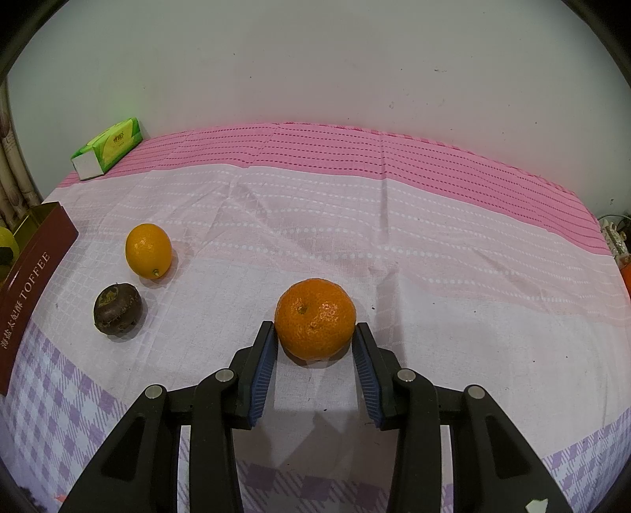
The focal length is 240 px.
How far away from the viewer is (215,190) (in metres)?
0.213

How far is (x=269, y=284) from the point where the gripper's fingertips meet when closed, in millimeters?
42

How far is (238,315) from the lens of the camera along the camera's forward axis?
0.431ft

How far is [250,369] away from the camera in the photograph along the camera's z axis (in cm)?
7.9

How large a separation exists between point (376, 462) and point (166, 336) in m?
0.131

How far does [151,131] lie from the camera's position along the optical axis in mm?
344

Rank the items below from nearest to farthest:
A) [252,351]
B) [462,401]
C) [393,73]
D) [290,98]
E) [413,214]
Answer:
[462,401]
[252,351]
[413,214]
[393,73]
[290,98]

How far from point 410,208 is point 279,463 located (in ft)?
0.672

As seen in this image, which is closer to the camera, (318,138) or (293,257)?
(293,257)

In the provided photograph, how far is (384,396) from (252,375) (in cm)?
4.5

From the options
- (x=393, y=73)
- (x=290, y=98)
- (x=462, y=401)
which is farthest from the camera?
(x=290, y=98)

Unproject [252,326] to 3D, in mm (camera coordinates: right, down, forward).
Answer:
(-33, 32, 127)

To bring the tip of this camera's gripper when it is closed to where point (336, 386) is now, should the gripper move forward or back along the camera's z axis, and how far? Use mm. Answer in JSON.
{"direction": "back", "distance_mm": 22}

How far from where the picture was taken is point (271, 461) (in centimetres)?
8.3

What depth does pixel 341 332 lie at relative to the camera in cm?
10.1

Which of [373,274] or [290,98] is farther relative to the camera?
[290,98]

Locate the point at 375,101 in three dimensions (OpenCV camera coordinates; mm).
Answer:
(87, -237, 279)

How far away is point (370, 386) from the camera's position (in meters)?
0.081

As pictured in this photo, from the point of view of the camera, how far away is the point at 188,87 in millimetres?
282

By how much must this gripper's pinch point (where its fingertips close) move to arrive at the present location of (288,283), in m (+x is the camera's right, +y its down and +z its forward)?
(-0.017, -0.027, 0.016)

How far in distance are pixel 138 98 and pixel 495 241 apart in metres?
0.593

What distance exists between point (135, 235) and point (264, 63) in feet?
1.001

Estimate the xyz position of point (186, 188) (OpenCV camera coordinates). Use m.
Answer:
(-0.132, -0.082, 0.218)

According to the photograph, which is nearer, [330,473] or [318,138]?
[330,473]

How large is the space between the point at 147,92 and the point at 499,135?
2.011 ft

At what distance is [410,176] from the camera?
232 mm

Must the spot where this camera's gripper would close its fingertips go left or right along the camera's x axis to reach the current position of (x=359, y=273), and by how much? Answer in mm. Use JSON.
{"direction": "right", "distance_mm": 27}
